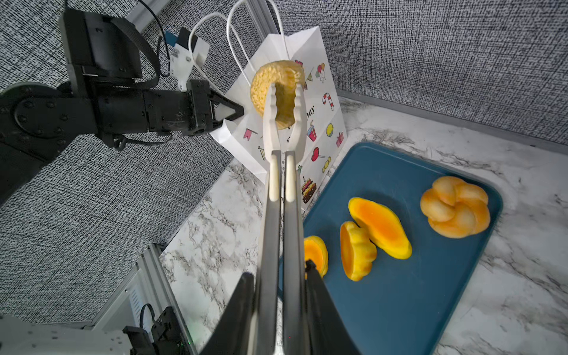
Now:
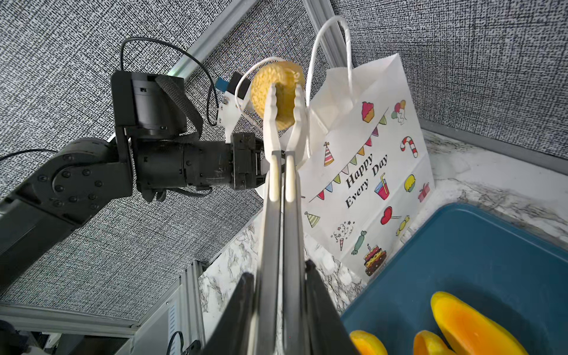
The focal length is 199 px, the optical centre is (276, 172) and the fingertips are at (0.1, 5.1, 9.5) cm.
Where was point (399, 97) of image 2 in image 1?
[320, 60]
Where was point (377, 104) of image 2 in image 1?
[305, 64]
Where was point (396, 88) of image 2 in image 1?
[318, 52]
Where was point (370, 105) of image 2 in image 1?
[300, 63]
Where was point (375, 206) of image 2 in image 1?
[307, 146]
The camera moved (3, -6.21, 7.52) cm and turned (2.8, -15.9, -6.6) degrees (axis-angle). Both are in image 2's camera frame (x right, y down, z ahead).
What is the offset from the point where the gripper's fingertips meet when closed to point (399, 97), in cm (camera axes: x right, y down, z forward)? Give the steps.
Match in image 1: (320, 60)
Lens distortion: small, but non-square pixels can throw off triangulation
Depth ~ 25.9 cm
Right of the camera ~ 16.0 cm
Down from the camera ~ -9.1 cm
Offset = (right, down, depth) - fingertips = (16.0, -9.1, 25.9) - (0.1, 5.1, 9.5) = (15.9, -14.2, 16.4) cm
Would closing now pinch that exact spot? no
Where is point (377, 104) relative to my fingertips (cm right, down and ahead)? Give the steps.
Match in image 1: (305, 64)
Lens distortion: small, but non-square pixels can throw off triangulation
Depth ~ 24.6 cm
Right of the camera ~ 12.4 cm
Down from the camera ~ -7.8 cm
Offset = (right, down, depth) - fingertips = (12.4, -7.8, 24.6) - (0.1, 5.1, 9.5) = (12.3, -12.9, 15.1) cm
Would closing now pinch that exact spot? no
